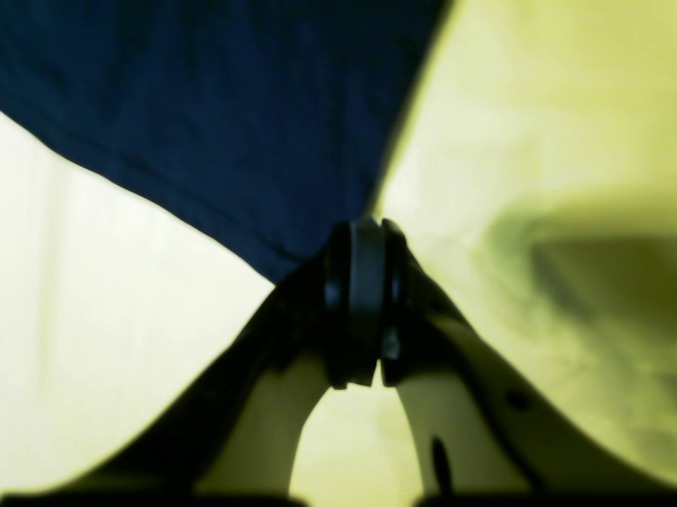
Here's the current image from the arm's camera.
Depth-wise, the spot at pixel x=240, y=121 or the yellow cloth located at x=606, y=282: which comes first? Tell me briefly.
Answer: The yellow cloth located at x=606, y=282, it seems.
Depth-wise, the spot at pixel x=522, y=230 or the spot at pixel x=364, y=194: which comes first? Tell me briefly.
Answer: The spot at pixel x=522, y=230, it seems.
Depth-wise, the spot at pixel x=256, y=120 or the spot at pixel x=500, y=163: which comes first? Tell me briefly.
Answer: The spot at pixel x=500, y=163, it seems.
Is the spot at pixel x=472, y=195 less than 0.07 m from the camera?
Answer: Nope.
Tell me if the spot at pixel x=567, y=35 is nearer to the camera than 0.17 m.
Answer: Yep.
